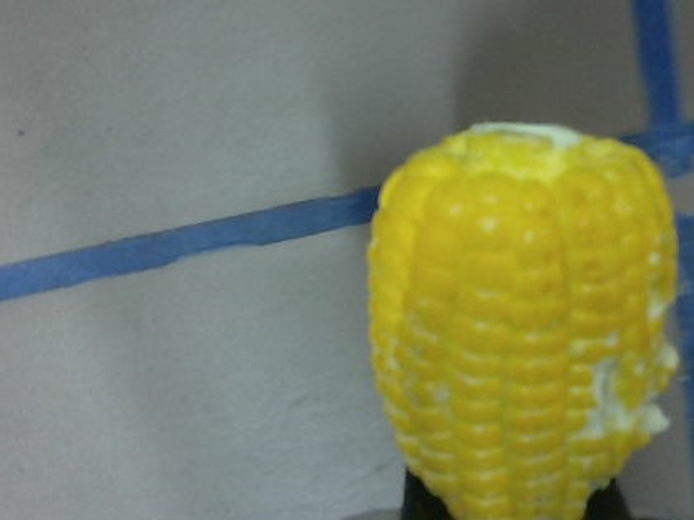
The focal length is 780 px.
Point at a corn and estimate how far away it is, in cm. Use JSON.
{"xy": [525, 349], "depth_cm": 12.5}
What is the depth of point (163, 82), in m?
0.20
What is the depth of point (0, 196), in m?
0.21
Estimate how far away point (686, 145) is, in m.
0.21
